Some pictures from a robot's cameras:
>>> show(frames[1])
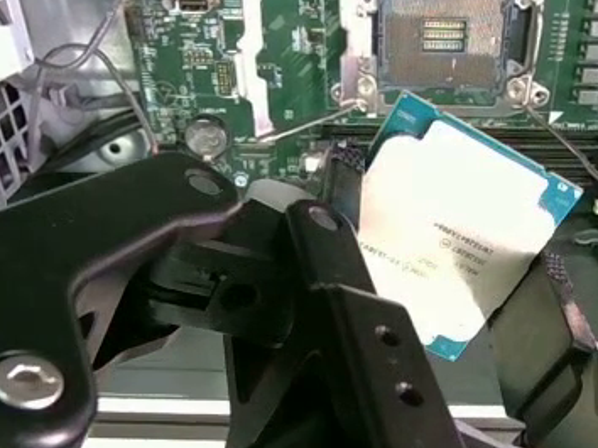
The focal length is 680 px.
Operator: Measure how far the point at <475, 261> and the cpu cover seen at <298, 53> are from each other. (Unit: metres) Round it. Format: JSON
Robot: {"estimate_m": 0.20}
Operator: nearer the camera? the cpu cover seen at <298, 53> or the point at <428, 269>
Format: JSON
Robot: {"estimate": "point at <428, 269>"}
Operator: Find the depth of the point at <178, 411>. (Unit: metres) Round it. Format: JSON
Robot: {"estimate_m": 0.23}
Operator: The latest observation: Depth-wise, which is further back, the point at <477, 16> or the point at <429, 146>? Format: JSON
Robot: {"estimate": "point at <477, 16>"}
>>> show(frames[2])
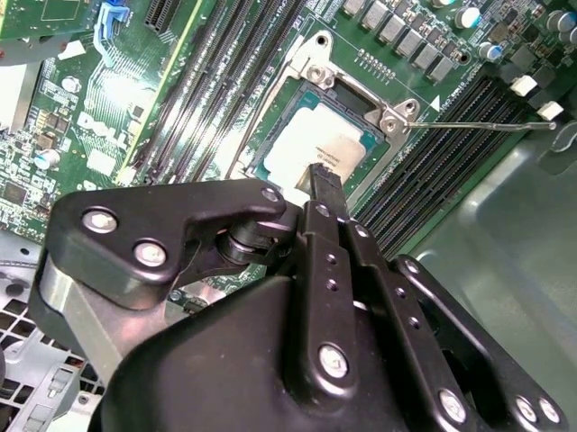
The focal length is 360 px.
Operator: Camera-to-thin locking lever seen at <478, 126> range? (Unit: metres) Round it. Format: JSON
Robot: {"estimate_m": 0.14}
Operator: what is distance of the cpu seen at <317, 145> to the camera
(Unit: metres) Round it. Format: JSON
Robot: {"estimate_m": 0.18}
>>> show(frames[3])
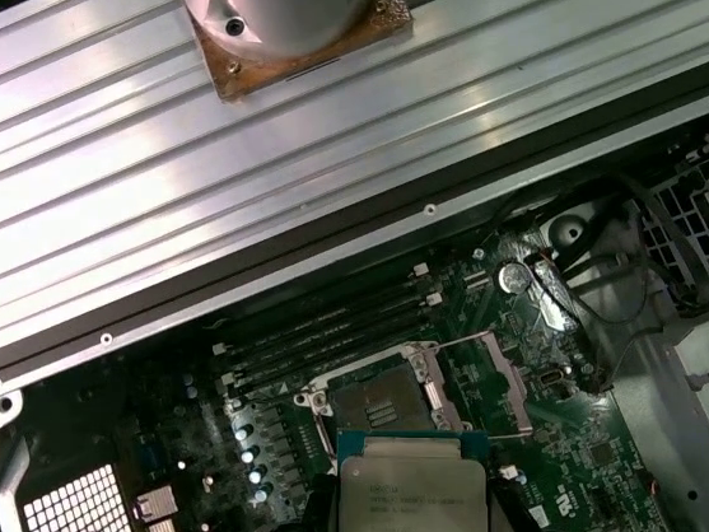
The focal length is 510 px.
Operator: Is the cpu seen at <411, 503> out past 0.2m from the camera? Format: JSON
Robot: {"estimate": false}
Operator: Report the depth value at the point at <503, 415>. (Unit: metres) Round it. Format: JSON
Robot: {"estimate_m": 0.33}
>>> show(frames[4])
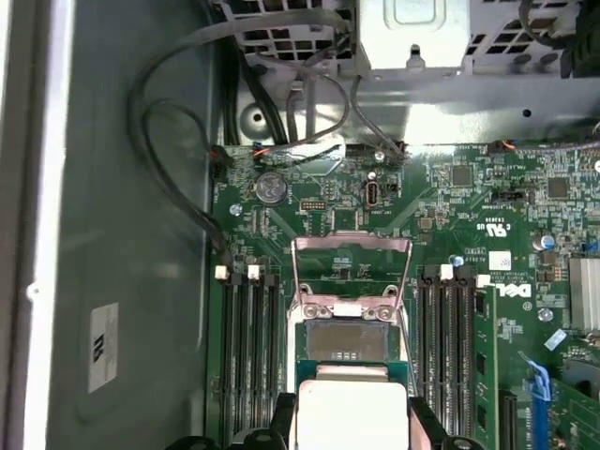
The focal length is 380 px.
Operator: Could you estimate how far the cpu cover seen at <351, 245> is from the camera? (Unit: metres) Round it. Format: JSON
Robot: {"estimate_m": 0.23}
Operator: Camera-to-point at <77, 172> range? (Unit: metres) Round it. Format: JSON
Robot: {"estimate_m": 0.12}
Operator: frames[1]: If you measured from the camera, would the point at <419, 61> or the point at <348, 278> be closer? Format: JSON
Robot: {"estimate": "point at <348, 278>"}
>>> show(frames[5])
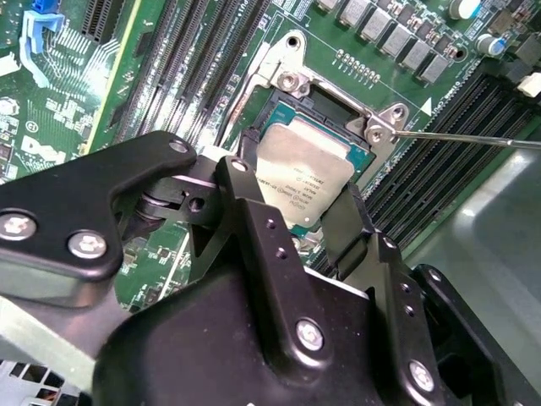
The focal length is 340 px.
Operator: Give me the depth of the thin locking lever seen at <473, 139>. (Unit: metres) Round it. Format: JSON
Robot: {"estimate_m": 0.11}
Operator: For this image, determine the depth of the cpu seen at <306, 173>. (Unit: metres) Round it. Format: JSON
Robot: {"estimate_m": 0.14}
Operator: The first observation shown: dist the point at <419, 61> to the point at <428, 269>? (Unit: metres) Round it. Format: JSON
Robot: {"estimate_m": 0.19}
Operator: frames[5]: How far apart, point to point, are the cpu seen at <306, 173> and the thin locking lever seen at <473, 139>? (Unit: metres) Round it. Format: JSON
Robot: {"estimate_m": 0.06}
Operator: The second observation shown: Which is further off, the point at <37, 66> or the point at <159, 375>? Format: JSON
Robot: {"estimate": "point at <37, 66>"}
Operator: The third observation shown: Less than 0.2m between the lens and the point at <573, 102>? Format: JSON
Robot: {"estimate": false}
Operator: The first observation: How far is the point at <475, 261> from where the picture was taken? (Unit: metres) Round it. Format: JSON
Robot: {"estimate_m": 0.14}
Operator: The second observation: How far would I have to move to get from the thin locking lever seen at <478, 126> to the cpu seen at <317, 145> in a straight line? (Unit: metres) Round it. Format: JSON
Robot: {"estimate_m": 0.07}
